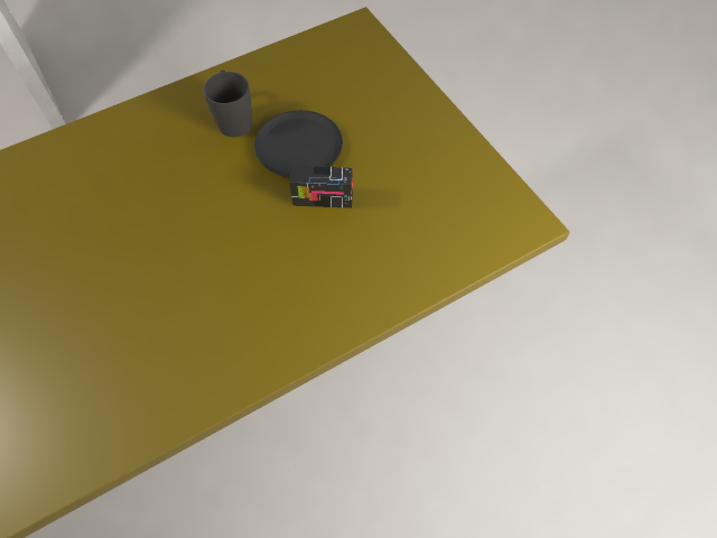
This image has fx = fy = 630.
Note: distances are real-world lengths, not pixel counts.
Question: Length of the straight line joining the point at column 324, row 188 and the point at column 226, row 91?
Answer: Approx. 0.306 m.

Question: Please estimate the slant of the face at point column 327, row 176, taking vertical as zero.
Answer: Approx. 90°.

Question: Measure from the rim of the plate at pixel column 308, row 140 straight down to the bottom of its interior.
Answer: Approx. 0.010 m.

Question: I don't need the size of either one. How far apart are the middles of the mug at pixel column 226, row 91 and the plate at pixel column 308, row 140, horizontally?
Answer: Approx. 0.142 m.

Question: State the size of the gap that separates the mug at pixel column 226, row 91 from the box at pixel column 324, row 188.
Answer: Approx. 0.163 m.

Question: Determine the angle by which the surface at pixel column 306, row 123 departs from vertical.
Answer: Approx. 88°.

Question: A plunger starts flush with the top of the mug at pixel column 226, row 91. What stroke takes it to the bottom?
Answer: Approx. 0.090 m.

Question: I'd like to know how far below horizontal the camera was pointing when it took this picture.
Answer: Approx. 60°.

